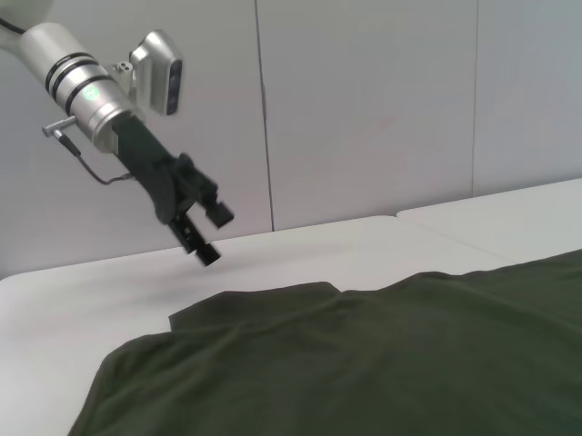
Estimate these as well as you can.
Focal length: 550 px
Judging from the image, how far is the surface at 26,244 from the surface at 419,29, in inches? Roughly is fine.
26

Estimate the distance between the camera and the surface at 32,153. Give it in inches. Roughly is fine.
28

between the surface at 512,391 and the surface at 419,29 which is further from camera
surface at 419,29

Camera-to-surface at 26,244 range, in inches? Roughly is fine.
29

